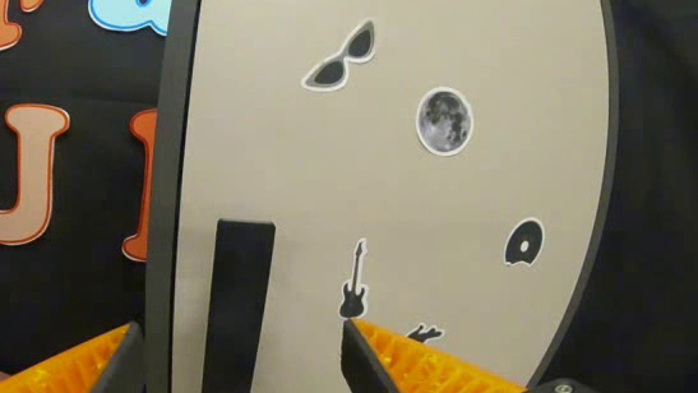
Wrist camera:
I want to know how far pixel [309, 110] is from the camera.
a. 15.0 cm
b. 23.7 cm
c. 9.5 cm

b

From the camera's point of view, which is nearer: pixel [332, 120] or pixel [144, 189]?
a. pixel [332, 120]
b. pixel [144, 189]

a

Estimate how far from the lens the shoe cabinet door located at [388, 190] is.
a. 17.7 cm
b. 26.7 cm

b

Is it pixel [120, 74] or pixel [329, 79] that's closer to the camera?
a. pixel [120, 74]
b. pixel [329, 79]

b

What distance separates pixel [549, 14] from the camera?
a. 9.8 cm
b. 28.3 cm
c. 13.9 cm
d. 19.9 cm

b

